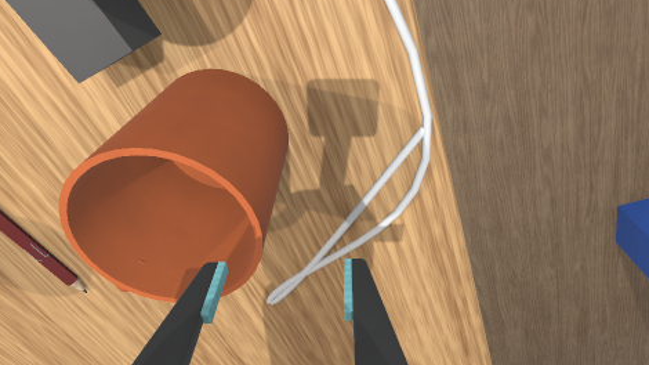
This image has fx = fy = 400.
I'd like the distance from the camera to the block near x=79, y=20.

18.5 cm.

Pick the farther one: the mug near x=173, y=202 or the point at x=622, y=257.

The point at x=622, y=257.

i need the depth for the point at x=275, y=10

21.3 cm.

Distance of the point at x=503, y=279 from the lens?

141.3 cm.

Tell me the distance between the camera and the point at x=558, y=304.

147.3 cm.

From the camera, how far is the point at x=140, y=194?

22.1 cm.

